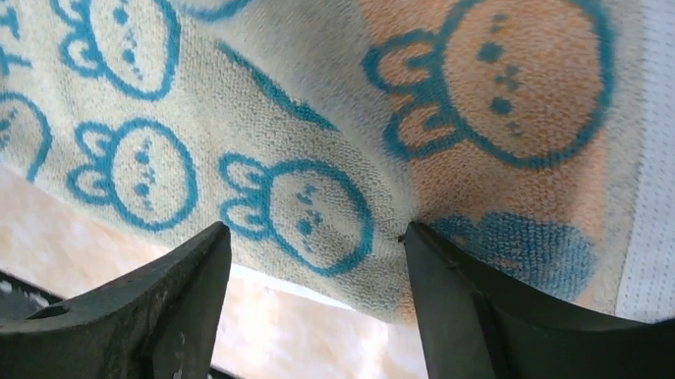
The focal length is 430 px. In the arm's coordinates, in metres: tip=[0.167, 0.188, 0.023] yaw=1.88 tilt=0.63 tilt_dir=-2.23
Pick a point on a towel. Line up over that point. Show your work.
Towel: at (315, 88)
Going straight down, the gripper lands at: (329, 219)
Offset right in the image ≈ -0.005 m
Offset up in the image ≈ 0.048 m
Image right, in the arm's axes = (cos(yaw), sin(yaw)) = (cos(1.88), sin(1.88)) = (-0.304, 0.953)
Image up, in the arm's axes = (-sin(yaw), cos(yaw)) = (-0.953, -0.304)
Move = offset right × image right + offset up × image up = -0.005 × (-0.304, 0.953) + 0.048 × (-0.953, -0.304) = (-0.044, -0.019) m
Target = tip + move = (0.167, 0.188) + (-0.044, -0.019) = (0.123, 0.169) m
Length of the move = √((-0.044)² + (-0.019)²) = 0.048 m
Lined up before moving (within 0.02 m)? 0.048 ≥ 0.02, so no
